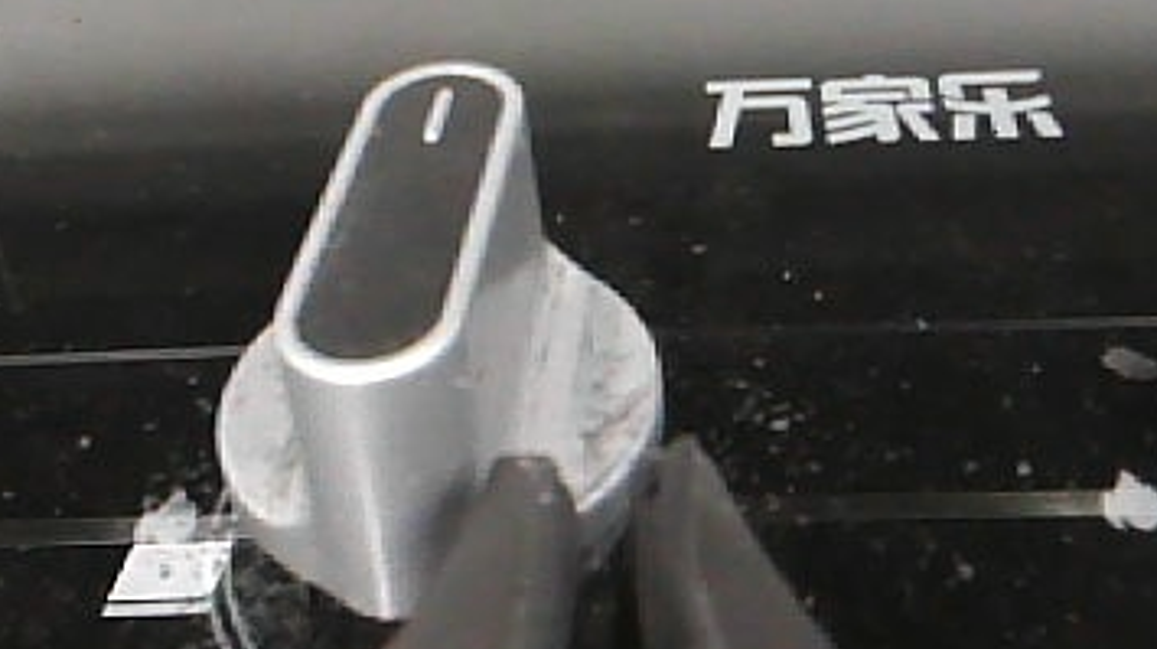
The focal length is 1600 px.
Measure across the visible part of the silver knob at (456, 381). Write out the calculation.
Physical size ~ 4.2 cm
Opposite edges: (347, 608), (540, 209)
Apparent size = sqrt((540 - 347)**2 + (608 - 209)**2) = 443 px
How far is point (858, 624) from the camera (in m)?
0.15
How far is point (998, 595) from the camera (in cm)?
15.6
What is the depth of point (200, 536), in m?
0.17
